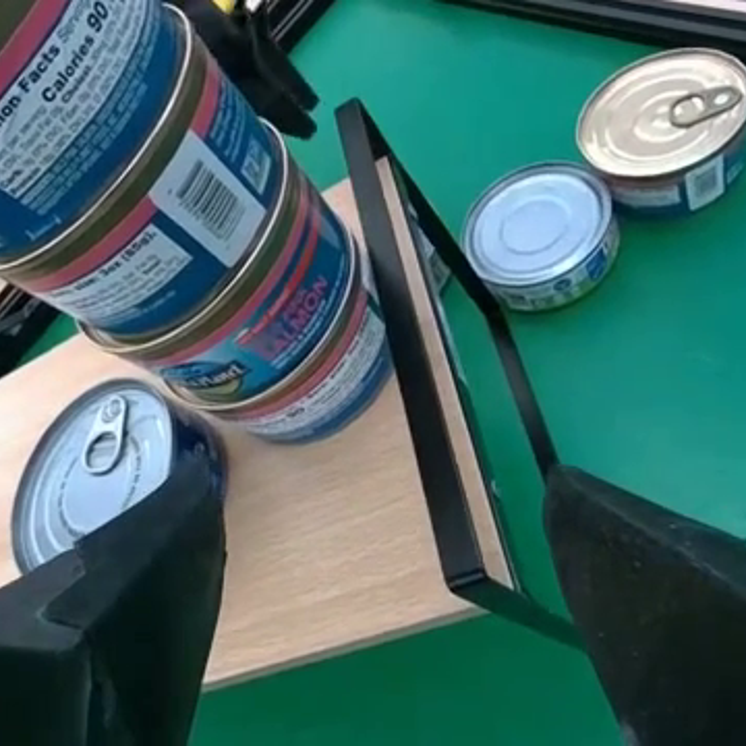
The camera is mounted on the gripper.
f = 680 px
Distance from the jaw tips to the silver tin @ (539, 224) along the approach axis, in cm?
29.4 centimeters
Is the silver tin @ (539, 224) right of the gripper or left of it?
right
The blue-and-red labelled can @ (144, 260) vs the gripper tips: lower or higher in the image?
higher
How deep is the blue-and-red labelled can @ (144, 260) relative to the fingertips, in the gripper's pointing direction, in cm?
6.6 centimeters
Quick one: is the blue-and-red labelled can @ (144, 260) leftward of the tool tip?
yes
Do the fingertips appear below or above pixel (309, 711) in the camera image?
above
